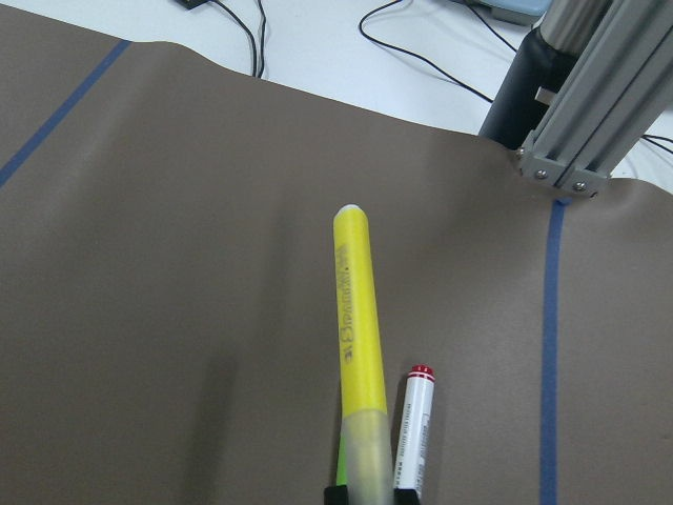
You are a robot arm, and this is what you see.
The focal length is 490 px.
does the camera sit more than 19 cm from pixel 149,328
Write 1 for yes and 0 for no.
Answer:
1
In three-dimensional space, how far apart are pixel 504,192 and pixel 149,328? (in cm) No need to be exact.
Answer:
Approximately 29 cm.
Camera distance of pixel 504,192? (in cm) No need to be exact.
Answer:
Estimated at 40 cm.
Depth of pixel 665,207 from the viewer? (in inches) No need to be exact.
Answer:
Estimated at 16 in.
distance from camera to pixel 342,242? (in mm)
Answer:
Its depth is about 202 mm.
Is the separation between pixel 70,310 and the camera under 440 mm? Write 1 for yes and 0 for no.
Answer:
1
